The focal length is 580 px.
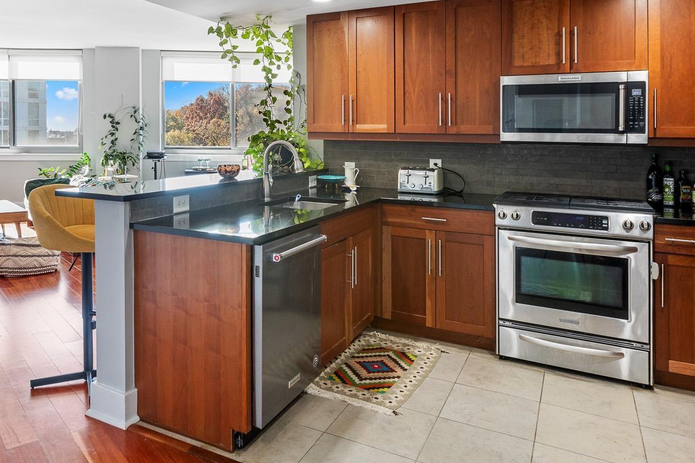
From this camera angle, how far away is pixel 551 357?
11.6 feet

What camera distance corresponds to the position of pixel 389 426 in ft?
9.03

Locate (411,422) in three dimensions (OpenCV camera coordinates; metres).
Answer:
(0.28, 0.87, 2.81)

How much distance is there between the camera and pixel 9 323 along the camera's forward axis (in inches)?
148

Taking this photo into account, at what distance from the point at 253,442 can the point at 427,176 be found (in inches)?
88.4

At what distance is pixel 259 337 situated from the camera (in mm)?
2408

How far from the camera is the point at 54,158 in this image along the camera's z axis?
8.15 metres

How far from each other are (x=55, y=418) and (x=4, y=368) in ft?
2.51

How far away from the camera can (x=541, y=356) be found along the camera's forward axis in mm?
3542

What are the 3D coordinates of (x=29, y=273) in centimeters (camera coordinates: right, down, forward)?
(-297, 40, 509)

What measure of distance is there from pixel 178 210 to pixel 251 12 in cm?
192

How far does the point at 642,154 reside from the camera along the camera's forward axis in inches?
151

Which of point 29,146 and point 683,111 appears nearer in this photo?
point 683,111

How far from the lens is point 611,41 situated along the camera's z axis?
3.55m

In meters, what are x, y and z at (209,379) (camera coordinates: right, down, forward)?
(-0.59, 0.62, 2.44)

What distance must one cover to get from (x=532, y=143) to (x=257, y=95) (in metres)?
5.10

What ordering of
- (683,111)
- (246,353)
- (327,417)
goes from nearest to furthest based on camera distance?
(246,353) < (327,417) < (683,111)

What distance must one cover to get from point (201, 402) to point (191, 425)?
0.40 feet

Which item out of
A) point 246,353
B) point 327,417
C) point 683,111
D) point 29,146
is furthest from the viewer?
point 29,146

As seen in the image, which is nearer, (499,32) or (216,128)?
(499,32)

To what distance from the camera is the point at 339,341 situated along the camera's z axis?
341cm

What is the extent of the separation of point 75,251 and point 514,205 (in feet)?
8.07

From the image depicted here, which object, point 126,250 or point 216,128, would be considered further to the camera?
point 216,128
